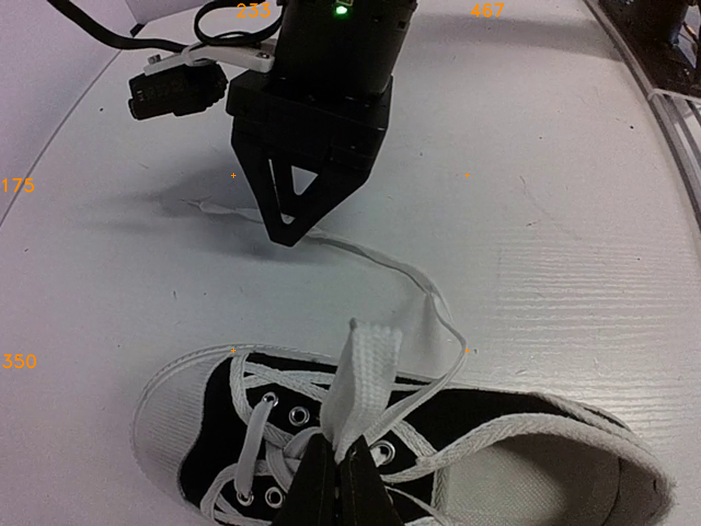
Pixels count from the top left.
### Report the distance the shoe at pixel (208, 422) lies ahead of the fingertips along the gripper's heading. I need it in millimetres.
42 mm

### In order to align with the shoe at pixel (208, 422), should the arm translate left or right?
left

